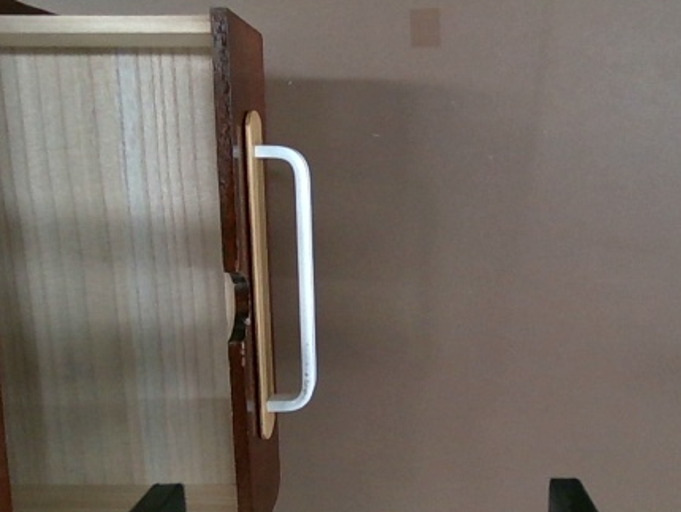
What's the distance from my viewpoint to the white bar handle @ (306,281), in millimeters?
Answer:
397 mm.
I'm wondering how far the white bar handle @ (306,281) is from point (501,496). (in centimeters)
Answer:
30.8 cm.
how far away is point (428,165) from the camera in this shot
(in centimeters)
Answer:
50.4 cm.
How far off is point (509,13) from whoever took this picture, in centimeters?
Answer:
47.1 cm.
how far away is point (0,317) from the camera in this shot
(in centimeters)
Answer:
41.2 cm.
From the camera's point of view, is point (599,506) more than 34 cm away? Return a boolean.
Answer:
True
